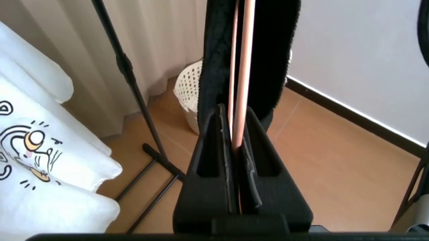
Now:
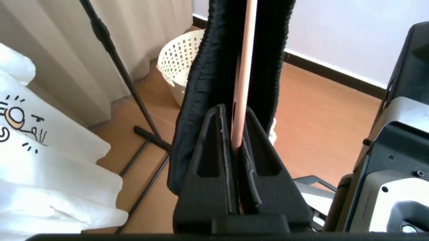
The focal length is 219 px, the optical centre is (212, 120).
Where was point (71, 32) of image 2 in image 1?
[96, 51]
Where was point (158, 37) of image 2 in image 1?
[179, 58]
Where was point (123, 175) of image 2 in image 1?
[124, 194]
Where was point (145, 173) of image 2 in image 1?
[147, 193]
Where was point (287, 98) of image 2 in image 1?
[300, 133]
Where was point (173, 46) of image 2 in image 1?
[193, 70]
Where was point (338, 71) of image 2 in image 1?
[355, 112]
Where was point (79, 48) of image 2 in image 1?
[101, 65]
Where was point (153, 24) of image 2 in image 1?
[176, 46]
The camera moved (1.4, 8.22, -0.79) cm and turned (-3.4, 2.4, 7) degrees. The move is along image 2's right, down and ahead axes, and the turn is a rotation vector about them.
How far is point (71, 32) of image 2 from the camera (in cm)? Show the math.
Match in image 1: (96, 51)
Lens distortion: small
With the camera's turn undone = (96, 51) rotated by (3.4, -2.4, -7) degrees = (73, 51)
Parallax in y = 51 - 32 = 19 px
Pixels from centre = 51 - 120 = -69 px
Depth = (focal length · move down - pixels from centre · move ahead) / parallax = (219 · 8.22 - (-69) · (-0.79)) / 19 = (1800.18 - 54.51) / 19 = 1745.67 / 19 = 91.9 cm
